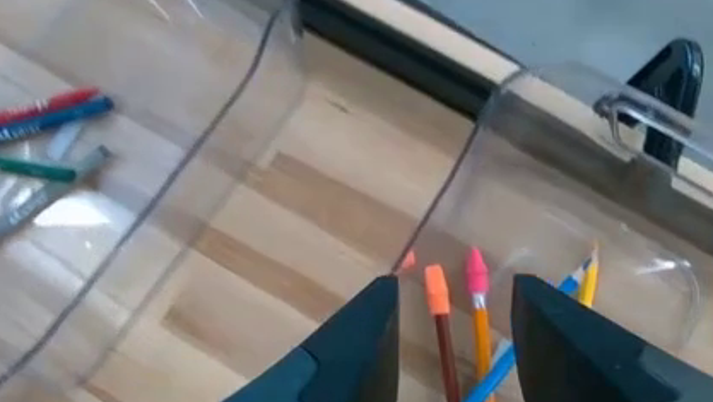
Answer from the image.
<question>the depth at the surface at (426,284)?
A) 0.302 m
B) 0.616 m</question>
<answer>A</answer>
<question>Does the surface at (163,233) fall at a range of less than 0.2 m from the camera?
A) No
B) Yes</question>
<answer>A</answer>
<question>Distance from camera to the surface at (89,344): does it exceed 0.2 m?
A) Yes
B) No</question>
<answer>A</answer>
